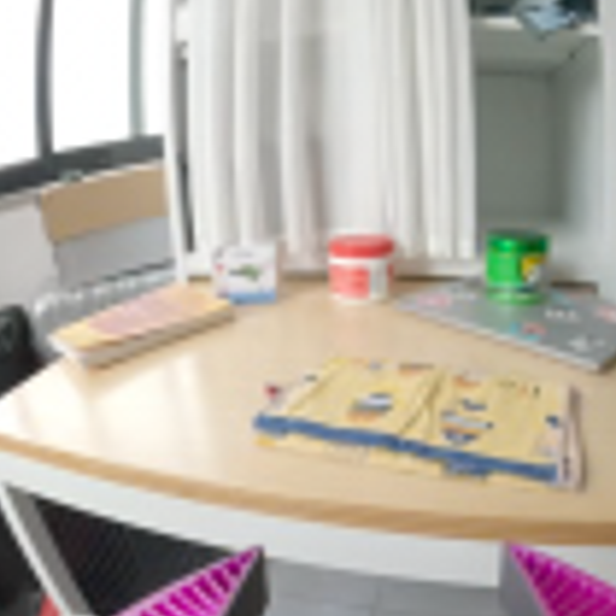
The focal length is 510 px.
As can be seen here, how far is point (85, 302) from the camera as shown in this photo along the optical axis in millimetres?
1097

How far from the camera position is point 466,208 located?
75.7cm

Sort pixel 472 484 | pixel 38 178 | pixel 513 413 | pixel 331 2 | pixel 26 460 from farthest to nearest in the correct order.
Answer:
1. pixel 38 178
2. pixel 331 2
3. pixel 26 460
4. pixel 513 413
5. pixel 472 484

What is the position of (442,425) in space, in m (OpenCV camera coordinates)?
(0.108, 0.094, 0.397)

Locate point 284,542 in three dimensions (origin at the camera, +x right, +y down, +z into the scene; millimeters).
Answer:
(-21, 174, 357)

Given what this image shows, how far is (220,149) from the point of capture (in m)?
0.821

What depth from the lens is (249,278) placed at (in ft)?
2.605

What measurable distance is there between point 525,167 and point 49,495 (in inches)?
55.14

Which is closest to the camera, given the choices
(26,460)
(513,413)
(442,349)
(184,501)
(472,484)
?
(472,484)

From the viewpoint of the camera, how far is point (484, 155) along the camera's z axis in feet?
4.555

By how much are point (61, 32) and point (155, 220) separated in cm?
75.4

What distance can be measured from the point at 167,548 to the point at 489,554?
1.066 meters

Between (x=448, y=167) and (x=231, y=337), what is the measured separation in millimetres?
407

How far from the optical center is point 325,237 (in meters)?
0.872

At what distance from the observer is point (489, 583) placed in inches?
12.40

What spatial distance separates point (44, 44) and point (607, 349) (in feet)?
5.184

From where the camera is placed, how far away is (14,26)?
1.179m

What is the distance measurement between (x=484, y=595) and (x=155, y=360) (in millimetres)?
934

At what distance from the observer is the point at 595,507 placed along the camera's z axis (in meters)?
0.285

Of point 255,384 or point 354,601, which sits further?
point 354,601

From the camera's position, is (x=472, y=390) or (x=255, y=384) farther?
(x=255, y=384)

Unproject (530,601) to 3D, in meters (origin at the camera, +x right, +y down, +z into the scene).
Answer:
(0.054, 0.073, 0.104)

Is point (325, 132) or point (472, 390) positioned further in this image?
point (325, 132)
